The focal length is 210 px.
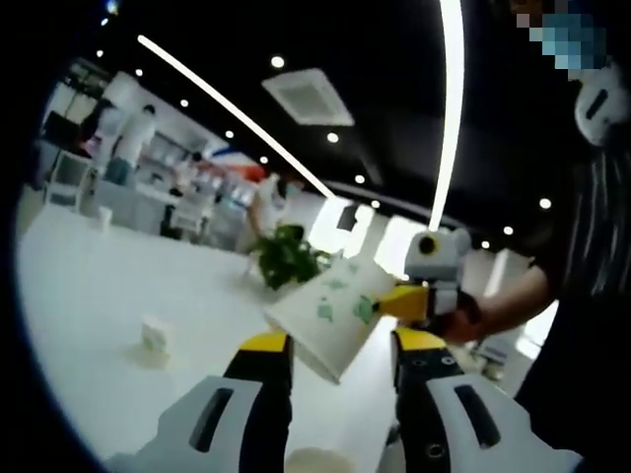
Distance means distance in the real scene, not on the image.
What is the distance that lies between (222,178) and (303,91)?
328.6 centimetres

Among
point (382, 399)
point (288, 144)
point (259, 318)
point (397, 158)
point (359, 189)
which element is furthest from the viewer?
point (359, 189)

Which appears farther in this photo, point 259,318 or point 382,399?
point 259,318

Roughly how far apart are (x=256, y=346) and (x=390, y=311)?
0.092m

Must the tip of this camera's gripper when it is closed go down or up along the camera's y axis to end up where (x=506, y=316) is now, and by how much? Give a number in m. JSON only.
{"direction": "down", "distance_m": 0.058}

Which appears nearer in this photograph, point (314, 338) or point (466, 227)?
point (314, 338)

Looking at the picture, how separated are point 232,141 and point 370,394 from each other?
5808 millimetres

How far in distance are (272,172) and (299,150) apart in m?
1.541

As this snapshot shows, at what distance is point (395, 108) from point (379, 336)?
255.0cm

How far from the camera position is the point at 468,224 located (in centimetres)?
419.7

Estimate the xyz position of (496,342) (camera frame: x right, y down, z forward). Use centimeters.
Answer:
(205.0, 129.0, 190.3)

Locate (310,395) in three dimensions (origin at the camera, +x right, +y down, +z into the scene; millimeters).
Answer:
(-58, 320, 352)

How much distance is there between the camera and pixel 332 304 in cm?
13.0

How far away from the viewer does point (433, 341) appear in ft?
0.287

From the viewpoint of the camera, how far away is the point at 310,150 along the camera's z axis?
4232 millimetres

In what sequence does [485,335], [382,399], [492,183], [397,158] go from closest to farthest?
[485,335] → [382,399] → [492,183] → [397,158]

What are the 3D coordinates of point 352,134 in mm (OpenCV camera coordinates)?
(242, -1788, 3144)

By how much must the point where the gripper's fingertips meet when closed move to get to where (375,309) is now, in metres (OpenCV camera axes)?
(0.028, -0.005, 0.012)

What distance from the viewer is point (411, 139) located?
8.765ft

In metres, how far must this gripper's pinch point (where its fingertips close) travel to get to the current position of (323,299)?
0.017

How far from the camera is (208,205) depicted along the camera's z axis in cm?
255.7

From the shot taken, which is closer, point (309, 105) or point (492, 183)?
point (309, 105)

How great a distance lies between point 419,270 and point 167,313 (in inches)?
21.23

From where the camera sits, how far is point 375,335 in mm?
902

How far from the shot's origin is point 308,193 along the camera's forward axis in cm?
617.3

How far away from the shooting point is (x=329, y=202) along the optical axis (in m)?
5.867

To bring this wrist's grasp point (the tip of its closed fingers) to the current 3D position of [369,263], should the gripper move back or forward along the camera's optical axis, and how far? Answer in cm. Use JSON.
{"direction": "forward", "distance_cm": 3.1}
